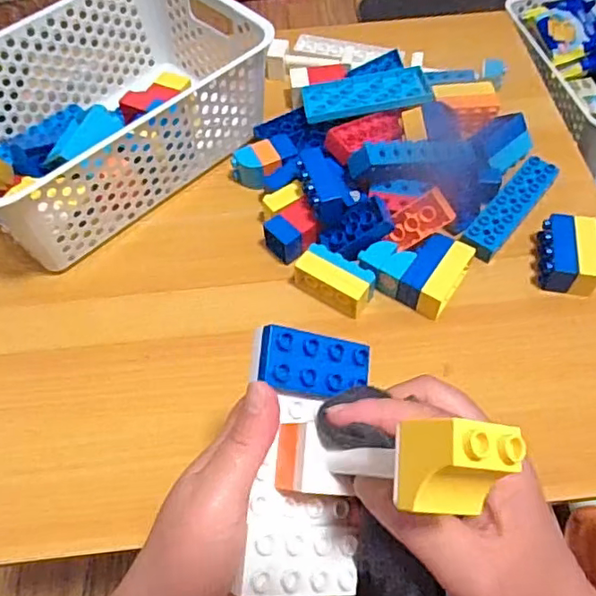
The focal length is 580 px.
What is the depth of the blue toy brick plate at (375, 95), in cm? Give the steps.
Edges: (302, 107), (428, 84)
Actual size ≈ 13.3 cm
Size in pixels = sqrt((428 - 302)^2 + (107 - 84)^2) = 128 px
Distance from the camera = focal length * actual size / size in pixels = 580 * 13.3 / 128 = 60.3 cm
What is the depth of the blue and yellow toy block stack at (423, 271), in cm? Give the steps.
Edges: (361, 252), (449, 299)
Actual size ≈ 8.6 cm
Size in pixels = sqrt((449 - 361)^2 + (299 - 252)^2) = 100 px
Distance from the camera = focal length * actual size / size in pixels = 580 * 8.6 / 100 = 49.9 cm
